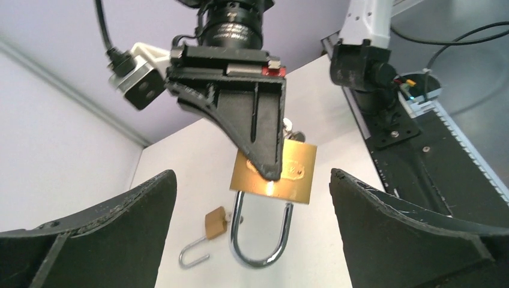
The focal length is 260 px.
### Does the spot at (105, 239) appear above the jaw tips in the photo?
No.

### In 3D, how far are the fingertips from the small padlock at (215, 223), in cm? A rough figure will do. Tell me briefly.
The separation between the fingertips and the small padlock at (215, 223) measures 42 cm.

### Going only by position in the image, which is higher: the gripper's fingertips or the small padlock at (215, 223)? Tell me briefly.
The gripper's fingertips are higher in the image.

